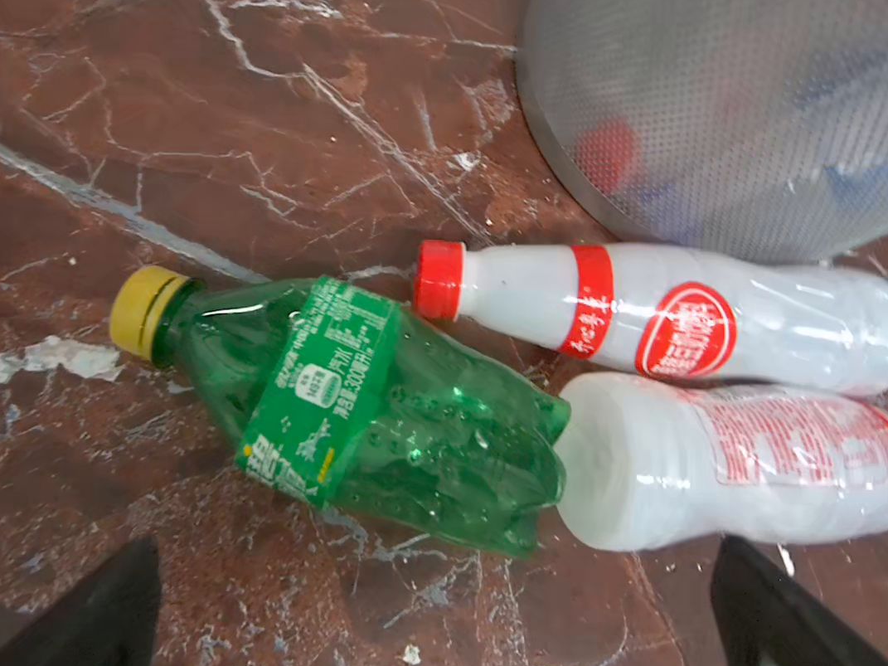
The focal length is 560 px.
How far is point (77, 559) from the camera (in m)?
0.181
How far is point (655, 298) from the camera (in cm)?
21.5
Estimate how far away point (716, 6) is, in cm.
18.6
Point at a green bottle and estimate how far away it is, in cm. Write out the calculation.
Pixel: (363, 414)
Endpoints: (117, 297), (559, 496)
Size in the image = sqrt((559 - 117)^2 + (496 - 297)^2) = 485 px
Physical size: about 15.6 cm
Depth = focal length * physical size / size in the image = 560 * 15.6 / 485 = 18.0 cm
